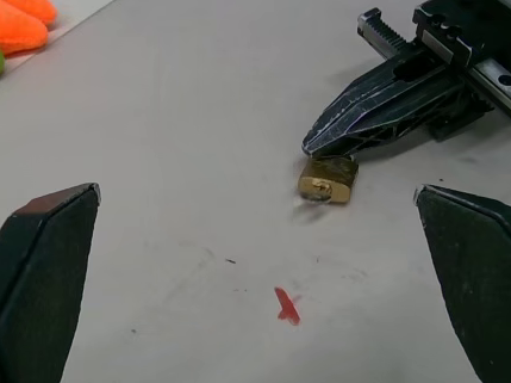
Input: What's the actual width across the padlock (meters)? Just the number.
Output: 0.023
